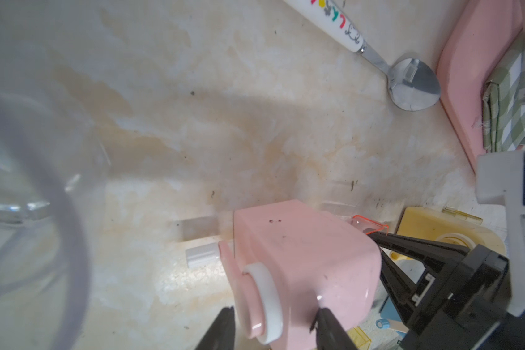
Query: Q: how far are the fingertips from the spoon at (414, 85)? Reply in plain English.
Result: From the fingertips, the distance to the spoon at (414, 85) comes to 20.1 centimetres.
